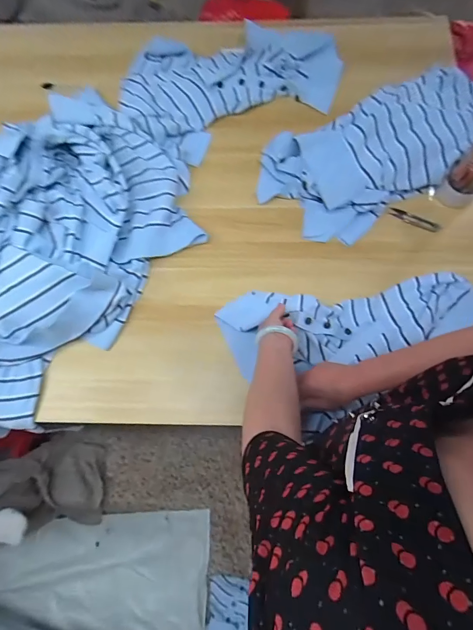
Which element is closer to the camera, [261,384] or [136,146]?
[261,384]

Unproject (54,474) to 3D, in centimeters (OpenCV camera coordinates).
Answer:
(-64.7, 56.8, 124.2)

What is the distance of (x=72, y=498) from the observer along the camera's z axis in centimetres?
123.5

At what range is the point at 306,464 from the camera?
0.270 meters

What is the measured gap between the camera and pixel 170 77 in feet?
2.680

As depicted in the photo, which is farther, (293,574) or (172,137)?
(172,137)

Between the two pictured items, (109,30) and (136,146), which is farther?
(109,30)

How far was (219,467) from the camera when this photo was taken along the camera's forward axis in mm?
1311

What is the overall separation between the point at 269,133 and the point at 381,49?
0.382 meters

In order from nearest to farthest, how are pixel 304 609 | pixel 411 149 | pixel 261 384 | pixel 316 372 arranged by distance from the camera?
pixel 304 609 → pixel 261 384 → pixel 316 372 → pixel 411 149

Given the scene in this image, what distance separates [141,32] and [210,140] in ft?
1.275

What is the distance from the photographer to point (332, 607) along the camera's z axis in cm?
14.5

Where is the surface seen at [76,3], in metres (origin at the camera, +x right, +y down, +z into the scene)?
(-0.728, -1.415, 1.588)

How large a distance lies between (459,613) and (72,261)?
681 millimetres

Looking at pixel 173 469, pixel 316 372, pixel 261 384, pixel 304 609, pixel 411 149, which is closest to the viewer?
pixel 304 609

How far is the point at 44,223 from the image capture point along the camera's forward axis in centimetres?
64.6

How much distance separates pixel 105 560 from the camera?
1232 mm

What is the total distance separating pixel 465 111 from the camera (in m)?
0.717

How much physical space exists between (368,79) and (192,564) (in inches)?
62.64

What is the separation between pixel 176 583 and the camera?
1.223m

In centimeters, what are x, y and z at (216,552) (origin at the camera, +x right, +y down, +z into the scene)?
(-7.1, 83.0, 122.2)

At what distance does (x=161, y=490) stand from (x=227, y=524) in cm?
26.9

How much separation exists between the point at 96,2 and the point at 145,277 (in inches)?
65.92
